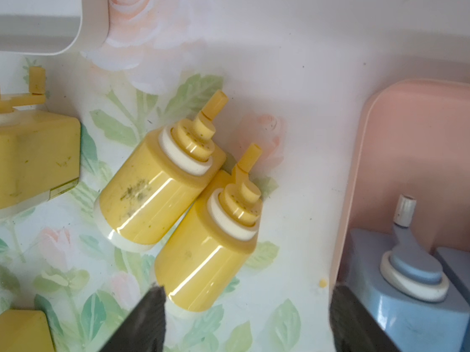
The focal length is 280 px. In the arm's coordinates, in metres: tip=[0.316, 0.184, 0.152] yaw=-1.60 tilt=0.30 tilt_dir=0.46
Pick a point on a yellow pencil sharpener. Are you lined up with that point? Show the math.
Yellow pencil sharpener: pixel (7, 152)
Going straight down, the gripper lands at: (274, 167)
Gap right in the image ≈ -0.173 m
Gap up in the image ≈ 0.021 m
Image right, in the arm's axes = (cos(yaw), sin(yaw)) = (cos(-1.60), sin(-1.60)) = (-0.029, -1.000)
Image up, in the arm's axes = (-sin(yaw), cos(yaw)) = (1.000, -0.029)
Move = gap right × image right + gap up × image up = -0.173 × (-0.029, -1.000) + 0.021 × (1.000, -0.029) = (0.026, 0.172) m
Target = tip + move = (0.316, 0.184) + (0.026, 0.172) = (0.342, 0.356) m
Length of the move = √(0.026² + 0.172²) = 0.174 m
Lined up (within 0.02 m)? 0.174 ≥ 0.02, so no
